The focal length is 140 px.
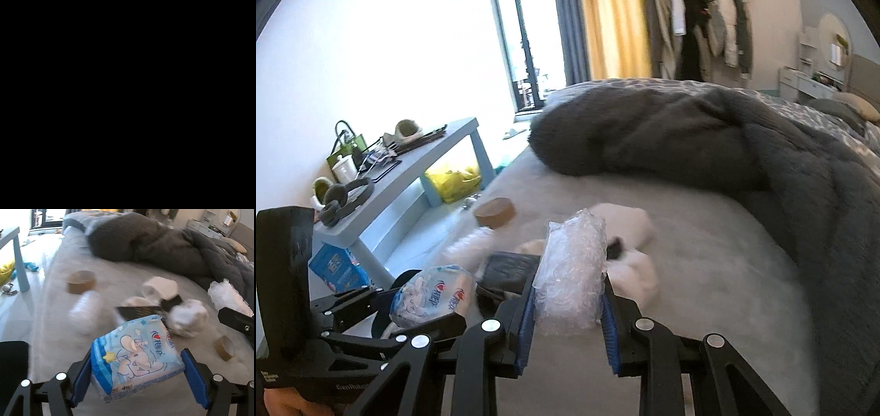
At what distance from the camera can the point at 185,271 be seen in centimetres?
40.3

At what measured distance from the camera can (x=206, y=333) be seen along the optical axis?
238mm

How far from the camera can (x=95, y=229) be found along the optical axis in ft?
0.92

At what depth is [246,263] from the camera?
3.114 ft

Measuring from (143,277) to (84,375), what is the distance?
11.36 inches

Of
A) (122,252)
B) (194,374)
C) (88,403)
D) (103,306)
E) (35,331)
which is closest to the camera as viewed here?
(194,374)

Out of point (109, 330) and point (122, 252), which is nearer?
point (109, 330)

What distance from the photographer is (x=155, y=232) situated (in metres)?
0.33

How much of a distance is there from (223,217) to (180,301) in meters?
2.52

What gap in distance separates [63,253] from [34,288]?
65.7 centimetres

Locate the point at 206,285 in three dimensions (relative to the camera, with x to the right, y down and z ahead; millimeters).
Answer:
(266, -93, 401)

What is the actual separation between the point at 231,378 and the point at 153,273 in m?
0.32

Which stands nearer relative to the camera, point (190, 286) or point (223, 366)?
point (223, 366)

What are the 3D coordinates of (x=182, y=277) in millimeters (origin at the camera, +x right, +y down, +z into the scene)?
(182, -118, 416)

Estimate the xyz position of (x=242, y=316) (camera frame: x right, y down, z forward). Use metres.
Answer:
(0.111, 0.003, 0.097)

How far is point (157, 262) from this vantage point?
37.3cm

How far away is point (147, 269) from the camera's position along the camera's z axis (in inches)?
14.64

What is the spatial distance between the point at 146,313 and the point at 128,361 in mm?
100

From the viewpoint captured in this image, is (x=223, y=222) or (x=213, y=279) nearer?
(x=213, y=279)

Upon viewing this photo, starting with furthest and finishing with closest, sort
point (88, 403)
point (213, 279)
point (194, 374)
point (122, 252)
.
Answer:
point (213, 279) > point (122, 252) > point (88, 403) > point (194, 374)

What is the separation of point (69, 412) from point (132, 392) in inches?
1.92

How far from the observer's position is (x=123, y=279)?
29.6 centimetres

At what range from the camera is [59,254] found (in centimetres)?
34.4
